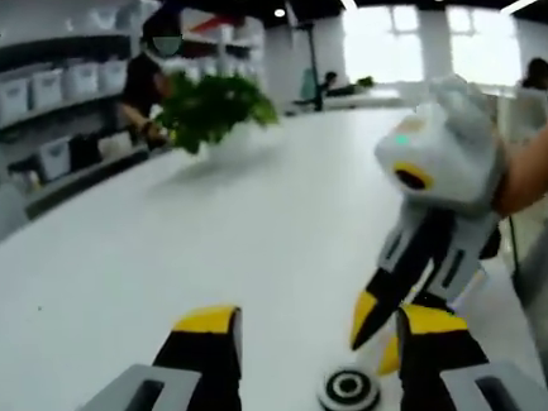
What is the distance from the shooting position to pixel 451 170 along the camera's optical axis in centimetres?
12.2

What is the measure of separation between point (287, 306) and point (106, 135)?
289.4 centimetres

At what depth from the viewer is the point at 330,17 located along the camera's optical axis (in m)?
4.13

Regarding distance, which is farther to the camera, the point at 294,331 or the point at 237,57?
the point at 237,57

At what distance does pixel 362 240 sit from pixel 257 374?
222mm

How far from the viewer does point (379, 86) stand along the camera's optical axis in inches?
164.92

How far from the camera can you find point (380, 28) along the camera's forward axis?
12.592 ft

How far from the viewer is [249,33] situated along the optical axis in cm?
382.5

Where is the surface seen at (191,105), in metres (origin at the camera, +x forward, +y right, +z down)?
(0.641, -0.220, -0.252)

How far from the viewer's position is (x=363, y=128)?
106.1cm

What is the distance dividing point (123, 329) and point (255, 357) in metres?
0.16

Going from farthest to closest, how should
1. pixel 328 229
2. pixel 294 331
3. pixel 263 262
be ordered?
pixel 328 229 > pixel 263 262 > pixel 294 331

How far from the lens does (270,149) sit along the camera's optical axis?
924mm

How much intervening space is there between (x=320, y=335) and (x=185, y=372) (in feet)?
0.59

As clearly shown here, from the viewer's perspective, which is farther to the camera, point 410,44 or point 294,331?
point 410,44

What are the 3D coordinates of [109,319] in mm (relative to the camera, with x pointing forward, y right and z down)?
(266, -207, 142)

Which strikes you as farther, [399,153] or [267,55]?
[267,55]

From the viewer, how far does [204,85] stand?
0.67 meters

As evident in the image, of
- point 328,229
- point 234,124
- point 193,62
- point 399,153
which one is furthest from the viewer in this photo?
point 193,62

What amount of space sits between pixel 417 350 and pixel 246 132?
0.74m

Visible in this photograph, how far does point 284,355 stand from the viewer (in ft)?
0.68

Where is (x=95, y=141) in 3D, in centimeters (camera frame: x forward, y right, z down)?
(186.7, -153.4, -49.4)

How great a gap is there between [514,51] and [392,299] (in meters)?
5.69
